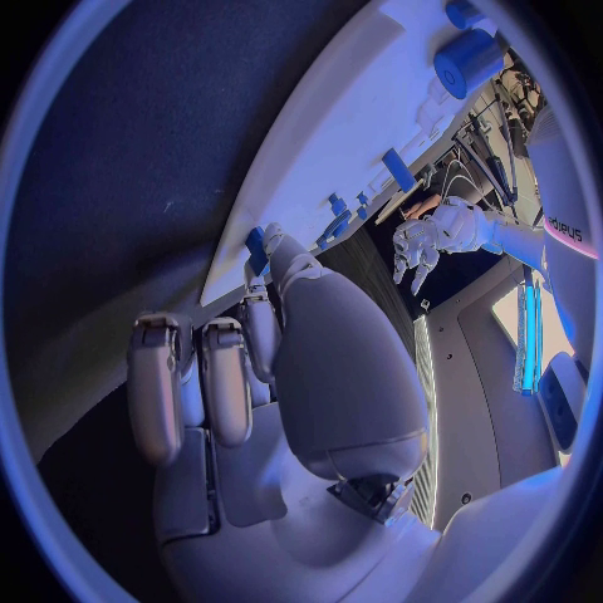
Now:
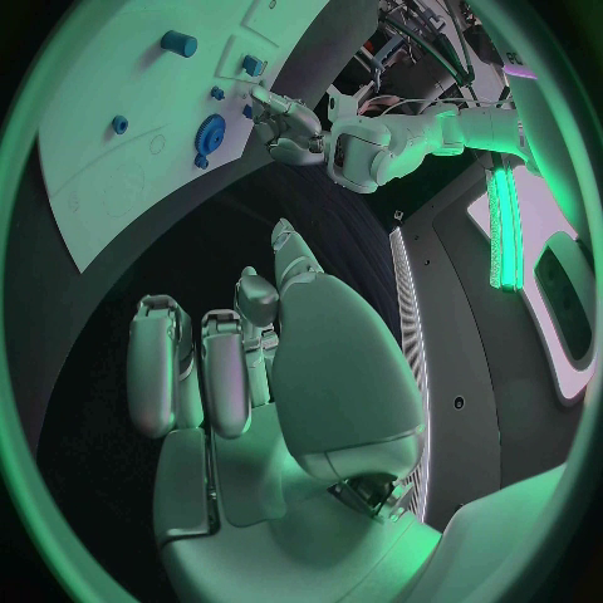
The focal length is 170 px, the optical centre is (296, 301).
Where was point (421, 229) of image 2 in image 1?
[446, 321]
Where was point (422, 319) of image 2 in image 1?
[439, 413]
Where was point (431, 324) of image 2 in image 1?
[447, 419]
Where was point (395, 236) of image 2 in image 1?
[419, 324]
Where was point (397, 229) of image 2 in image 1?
[422, 317]
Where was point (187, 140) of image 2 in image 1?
[326, 223]
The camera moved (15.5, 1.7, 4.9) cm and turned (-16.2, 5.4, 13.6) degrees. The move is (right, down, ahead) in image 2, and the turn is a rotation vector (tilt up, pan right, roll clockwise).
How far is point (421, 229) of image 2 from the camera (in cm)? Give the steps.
In image 1: (446, 321)
Lens distortion: too large to triangulate
Depth ≈ 221.5 cm
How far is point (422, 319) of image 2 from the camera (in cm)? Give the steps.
In image 1: (439, 413)
Lens distortion: too large to triangulate
Depth ≈ 147.7 cm
